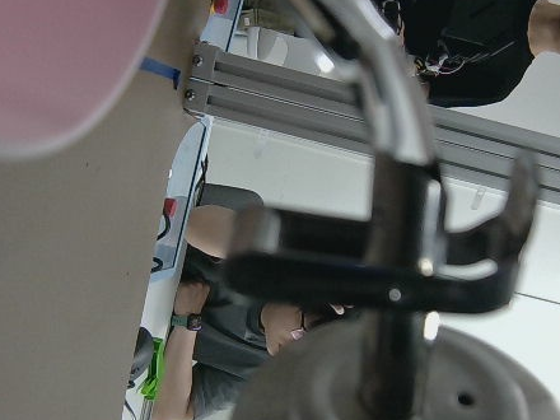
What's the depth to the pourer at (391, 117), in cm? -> 13.3 cm
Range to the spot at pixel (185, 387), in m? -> 1.357 m
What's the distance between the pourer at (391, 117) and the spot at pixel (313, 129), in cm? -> 43.4 cm
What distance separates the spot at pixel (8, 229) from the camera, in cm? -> 31.5 cm
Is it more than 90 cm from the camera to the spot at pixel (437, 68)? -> Yes
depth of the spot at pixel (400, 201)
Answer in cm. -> 13.2 cm
